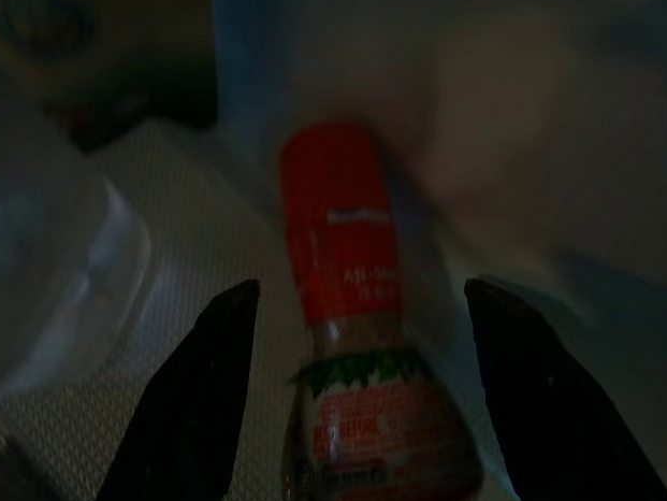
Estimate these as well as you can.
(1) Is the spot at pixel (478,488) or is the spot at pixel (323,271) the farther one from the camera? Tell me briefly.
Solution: Probably the spot at pixel (323,271).
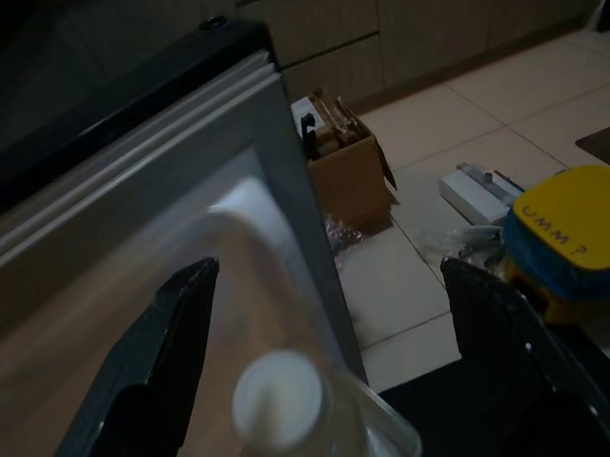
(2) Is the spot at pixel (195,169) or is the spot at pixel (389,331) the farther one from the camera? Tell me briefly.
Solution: Probably the spot at pixel (389,331).
